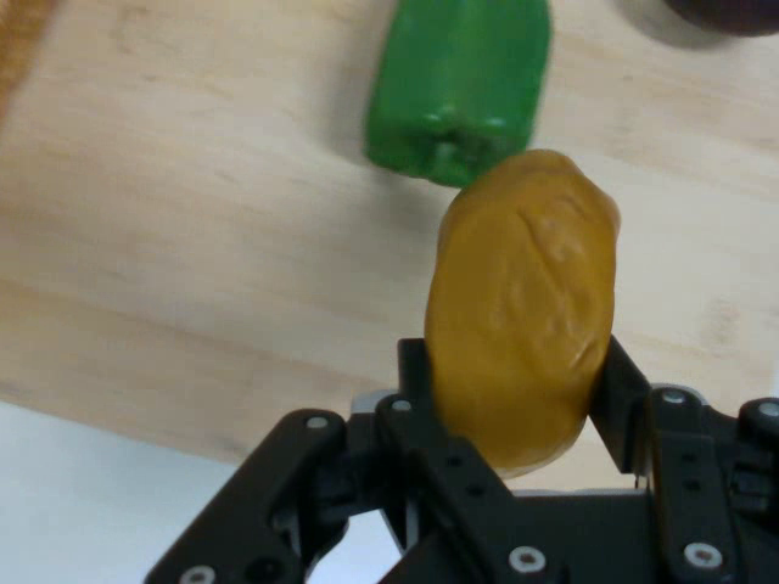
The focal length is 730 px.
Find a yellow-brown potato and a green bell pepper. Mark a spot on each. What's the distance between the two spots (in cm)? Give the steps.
Yellow-brown potato: pixel (525, 321), depth ≈ 16.9 cm
Green bell pepper: pixel (459, 84), depth ≈ 24.9 cm
Gap across the image ≈ 7.7 cm
Depth gap = 24.9 - 16.9 = 8.0 cm
Distance = √(gap across the image² + depth gap²) = √(7.7² + 8.0²) = 11.1 cm
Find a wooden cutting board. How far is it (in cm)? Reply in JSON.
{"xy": [184, 243], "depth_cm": 29.4}
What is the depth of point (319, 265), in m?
0.298
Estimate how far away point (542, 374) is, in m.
0.167
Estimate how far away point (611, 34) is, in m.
0.327
